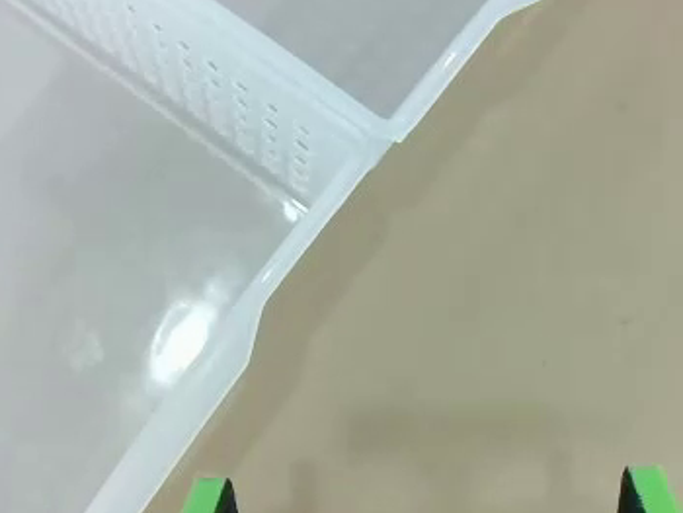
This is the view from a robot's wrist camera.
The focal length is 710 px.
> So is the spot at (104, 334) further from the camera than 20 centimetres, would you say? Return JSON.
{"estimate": true}
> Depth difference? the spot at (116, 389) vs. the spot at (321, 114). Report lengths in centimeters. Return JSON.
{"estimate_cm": 4.6}
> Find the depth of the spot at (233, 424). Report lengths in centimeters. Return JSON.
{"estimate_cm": 25.6}
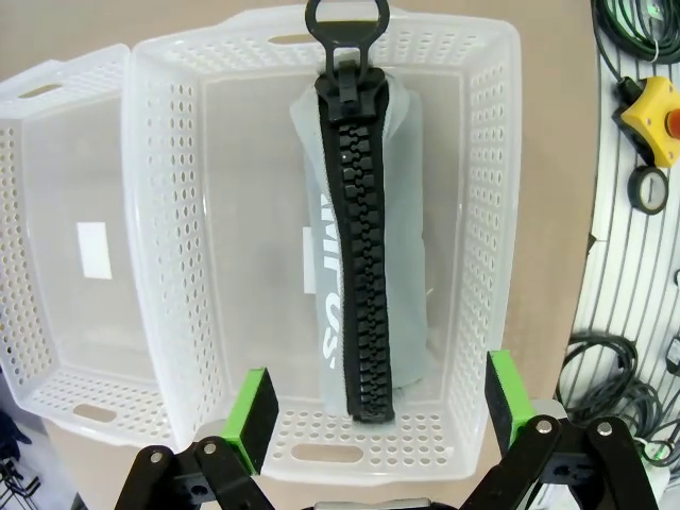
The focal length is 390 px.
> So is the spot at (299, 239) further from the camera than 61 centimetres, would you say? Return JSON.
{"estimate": false}
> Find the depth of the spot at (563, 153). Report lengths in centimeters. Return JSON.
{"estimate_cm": 24.2}
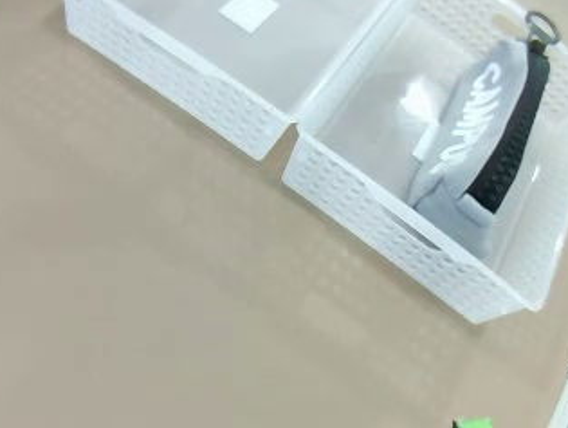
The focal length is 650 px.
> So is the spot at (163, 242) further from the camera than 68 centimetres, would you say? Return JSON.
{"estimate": false}
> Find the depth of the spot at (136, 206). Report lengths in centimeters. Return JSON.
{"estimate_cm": 45.6}
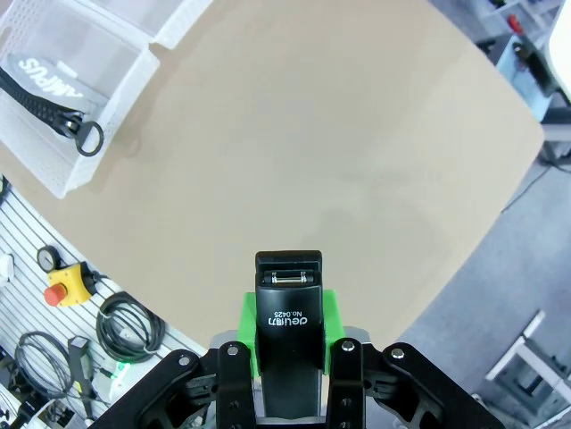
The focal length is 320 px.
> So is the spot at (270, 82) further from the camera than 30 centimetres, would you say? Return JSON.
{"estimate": true}
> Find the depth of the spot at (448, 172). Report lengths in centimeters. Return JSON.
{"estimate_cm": 40.0}
